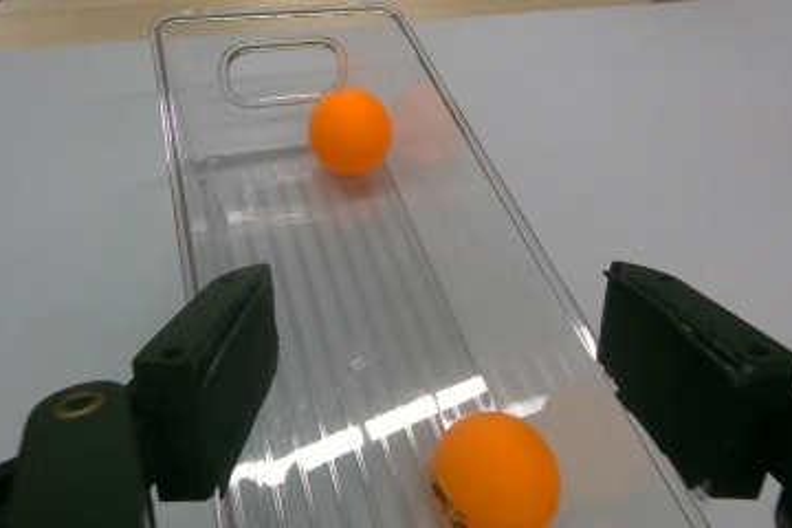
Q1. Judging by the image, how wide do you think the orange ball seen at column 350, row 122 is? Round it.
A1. 0.04 m

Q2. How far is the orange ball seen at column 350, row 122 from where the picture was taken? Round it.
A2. 0.22 m

